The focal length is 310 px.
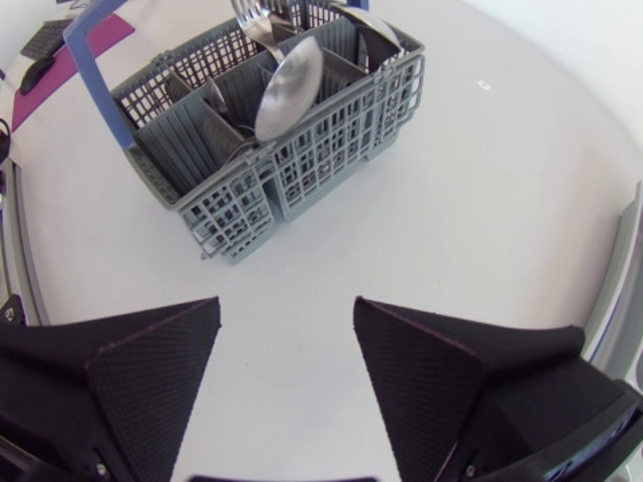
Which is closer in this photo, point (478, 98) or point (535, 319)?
point (535, 319)

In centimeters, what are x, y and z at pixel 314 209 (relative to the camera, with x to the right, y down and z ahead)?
(-0.6, -2.8, 27.2)

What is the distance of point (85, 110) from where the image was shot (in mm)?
342

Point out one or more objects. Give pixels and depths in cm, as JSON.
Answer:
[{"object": "basket", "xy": [275, 169], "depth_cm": 18.1}]

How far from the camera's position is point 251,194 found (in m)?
0.190

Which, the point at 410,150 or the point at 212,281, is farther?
the point at 410,150

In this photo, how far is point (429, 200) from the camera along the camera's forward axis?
10.87 inches

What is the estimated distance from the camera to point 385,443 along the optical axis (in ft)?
0.658

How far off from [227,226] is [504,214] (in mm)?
262

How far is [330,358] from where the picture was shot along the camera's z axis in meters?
0.227

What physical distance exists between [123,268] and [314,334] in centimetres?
19.3

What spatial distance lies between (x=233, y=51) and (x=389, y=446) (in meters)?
0.366

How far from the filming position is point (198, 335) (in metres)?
0.091

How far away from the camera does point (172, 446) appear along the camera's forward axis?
0.070m

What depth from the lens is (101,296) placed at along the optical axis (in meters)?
0.242

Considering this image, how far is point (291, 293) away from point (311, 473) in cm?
15.4

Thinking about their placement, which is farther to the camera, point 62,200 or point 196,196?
point 62,200

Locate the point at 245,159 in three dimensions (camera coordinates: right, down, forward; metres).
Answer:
(-0.040, -0.043, 0.154)
